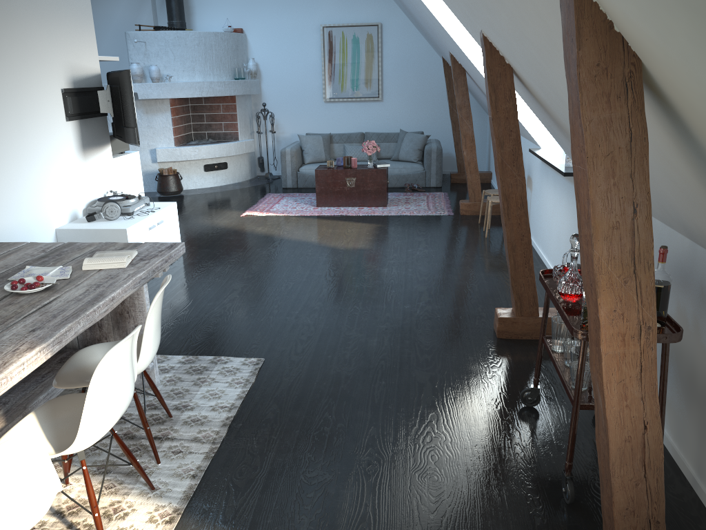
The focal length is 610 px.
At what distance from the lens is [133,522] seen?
238 cm

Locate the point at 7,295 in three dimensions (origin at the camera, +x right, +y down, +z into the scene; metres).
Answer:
(-1.48, 0.13, 2.62)

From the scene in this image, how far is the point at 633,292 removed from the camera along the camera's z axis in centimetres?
162

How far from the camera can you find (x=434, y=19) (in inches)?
221

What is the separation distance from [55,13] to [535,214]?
455cm

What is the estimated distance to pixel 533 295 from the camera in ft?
12.6

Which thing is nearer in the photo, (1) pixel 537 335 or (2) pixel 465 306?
(1) pixel 537 335

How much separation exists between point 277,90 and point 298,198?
2.60 metres

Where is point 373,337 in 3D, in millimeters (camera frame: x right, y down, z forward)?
(133, 472, 4005)

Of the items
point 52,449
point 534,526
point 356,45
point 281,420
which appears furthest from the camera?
point 356,45

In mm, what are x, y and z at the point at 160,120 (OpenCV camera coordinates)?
(-2882, -2160, 9144)

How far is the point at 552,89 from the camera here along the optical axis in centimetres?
282

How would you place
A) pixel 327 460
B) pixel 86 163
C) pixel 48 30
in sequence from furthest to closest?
pixel 86 163, pixel 48 30, pixel 327 460

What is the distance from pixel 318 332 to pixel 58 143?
109 inches

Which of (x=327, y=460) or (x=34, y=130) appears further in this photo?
(x=34, y=130)

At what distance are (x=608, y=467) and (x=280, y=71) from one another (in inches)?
366

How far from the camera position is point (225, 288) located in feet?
16.4

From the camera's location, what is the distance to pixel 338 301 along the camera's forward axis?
4.65 m

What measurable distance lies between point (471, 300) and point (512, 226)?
39.9 inches

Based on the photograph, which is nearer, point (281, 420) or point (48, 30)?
point (281, 420)

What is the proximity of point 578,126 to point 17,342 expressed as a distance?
1.93m

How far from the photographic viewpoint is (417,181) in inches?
359

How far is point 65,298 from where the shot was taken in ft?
8.38
